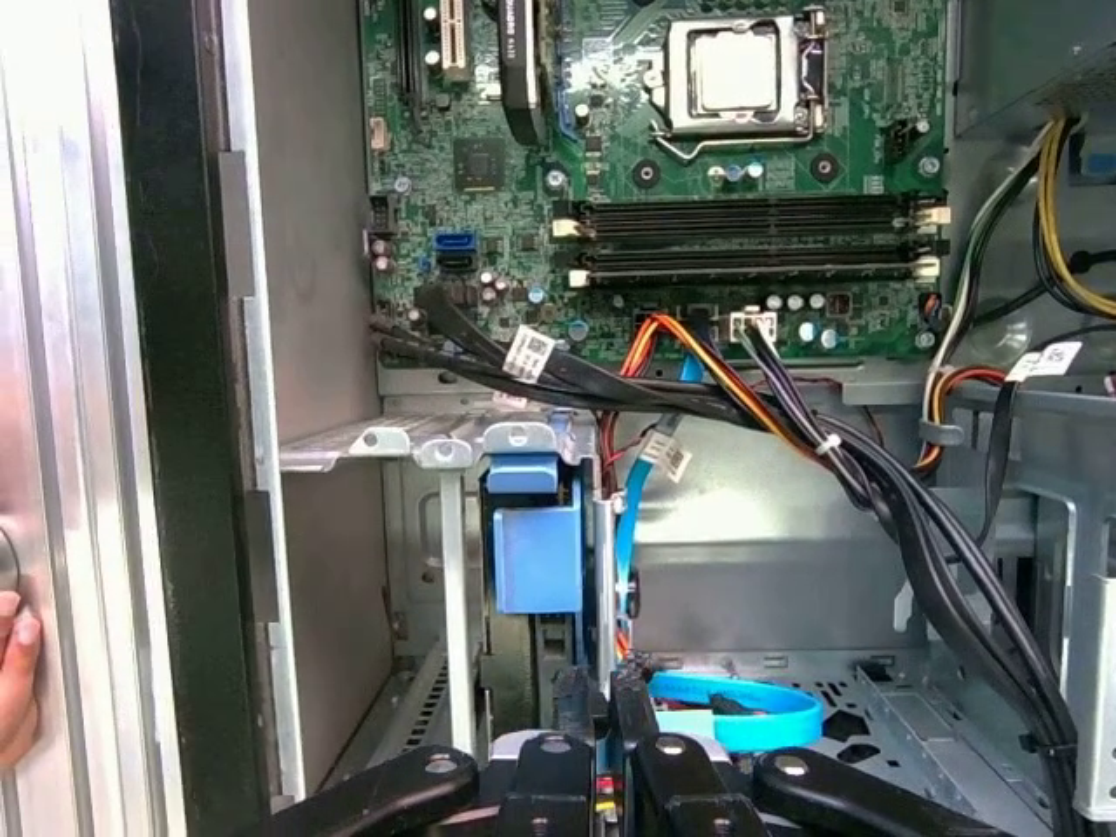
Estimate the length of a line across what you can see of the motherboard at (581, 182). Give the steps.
Real size ≈ 24.4 cm
Endpoints: (368, 182), (942, 182)
Apparent size = 942 - 368 = 574 px
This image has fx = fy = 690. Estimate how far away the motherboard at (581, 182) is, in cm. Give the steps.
Distance from the camera = focal length * real size / apparent size = 690 * 24.4 / 574 = 29.3 cm
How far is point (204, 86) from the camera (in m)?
0.146
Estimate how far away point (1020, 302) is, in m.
0.296
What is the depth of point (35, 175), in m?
0.322
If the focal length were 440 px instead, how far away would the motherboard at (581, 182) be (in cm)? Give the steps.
Distance from the camera = focal length * real size / apparent size = 440 * 24.4 / 574 = 18.7 cm
